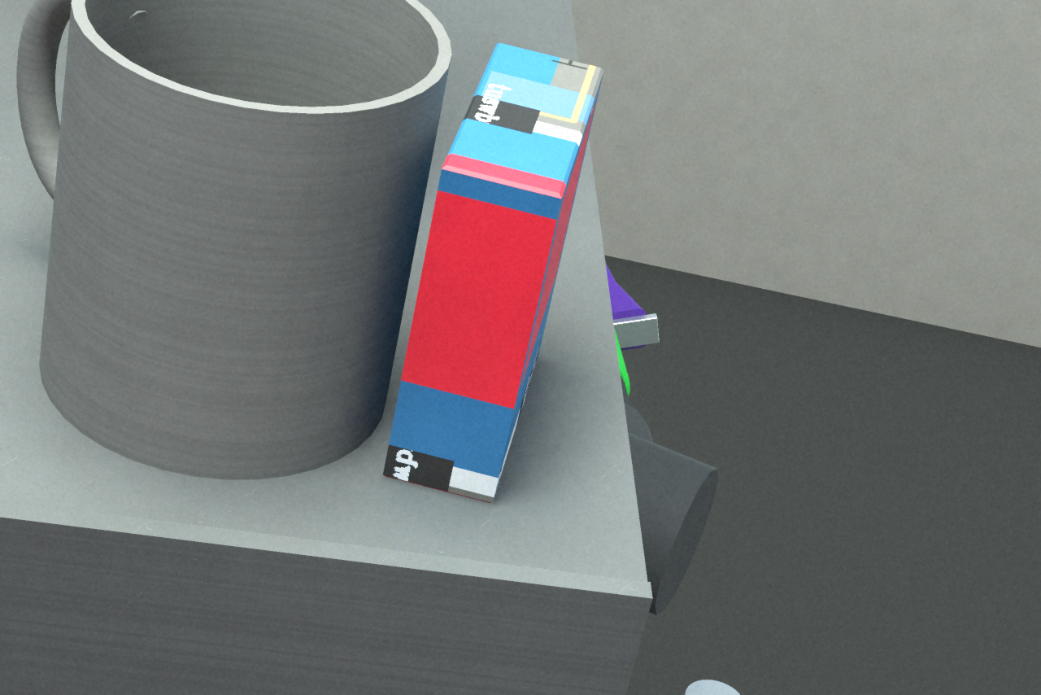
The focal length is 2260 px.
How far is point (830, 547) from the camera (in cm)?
334.1
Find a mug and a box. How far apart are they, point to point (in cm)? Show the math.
Mug: at (229, 220), depth: about 50.0 cm
Box: at (490, 270), depth: about 51.7 cm
Difference in the image plane: about 5.8 cm
Depth difference = 51.7 - 50.0 = 1.7 cm
Straight-line distance = sqrt(difference in the image plane^2 + depth difference^2) = sqrt(5.8^2 + 1.7^2) = 6.0 cm
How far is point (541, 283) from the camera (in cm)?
51.6
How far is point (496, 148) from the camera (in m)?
0.517
